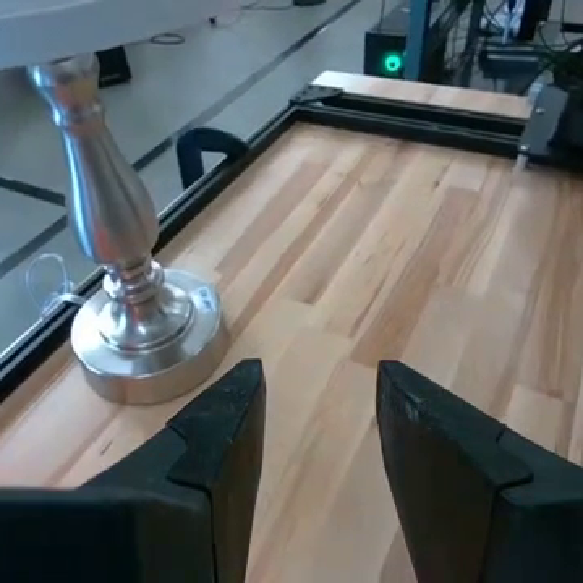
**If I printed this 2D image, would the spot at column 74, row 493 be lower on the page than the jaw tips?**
Yes.

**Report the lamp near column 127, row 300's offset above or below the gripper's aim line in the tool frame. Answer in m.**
0.085 meters down.

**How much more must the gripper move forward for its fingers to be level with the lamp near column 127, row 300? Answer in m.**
0.279 meters.

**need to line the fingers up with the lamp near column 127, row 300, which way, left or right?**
Left.

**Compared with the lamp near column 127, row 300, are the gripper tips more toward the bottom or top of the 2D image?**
Bottom.

